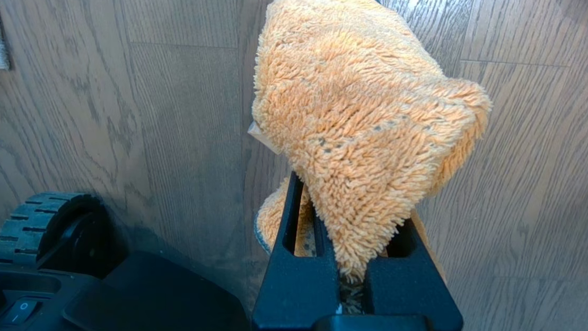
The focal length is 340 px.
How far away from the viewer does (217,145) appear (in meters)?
0.448

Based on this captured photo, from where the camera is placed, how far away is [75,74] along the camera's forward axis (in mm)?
423

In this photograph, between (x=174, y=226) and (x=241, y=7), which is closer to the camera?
(x=241, y=7)

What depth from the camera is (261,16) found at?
0.376 m

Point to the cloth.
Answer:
(361, 113)

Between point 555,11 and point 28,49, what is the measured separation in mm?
601

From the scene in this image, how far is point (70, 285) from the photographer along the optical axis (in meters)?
0.328

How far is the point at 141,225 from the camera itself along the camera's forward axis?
0.514 meters

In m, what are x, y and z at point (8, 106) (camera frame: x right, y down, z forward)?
(-0.367, -0.075, 0.450)

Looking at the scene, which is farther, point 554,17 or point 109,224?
point 109,224

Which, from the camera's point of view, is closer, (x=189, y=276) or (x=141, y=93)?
(x=141, y=93)

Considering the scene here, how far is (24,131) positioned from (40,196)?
103mm

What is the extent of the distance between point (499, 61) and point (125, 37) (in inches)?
16.96

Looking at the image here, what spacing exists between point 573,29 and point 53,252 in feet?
2.095

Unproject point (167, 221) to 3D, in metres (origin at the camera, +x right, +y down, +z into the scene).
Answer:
(-0.184, 0.081, 0.507)

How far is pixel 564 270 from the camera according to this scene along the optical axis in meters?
0.490

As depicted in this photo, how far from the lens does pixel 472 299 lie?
52.9 cm

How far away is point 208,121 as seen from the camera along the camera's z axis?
0.434 metres
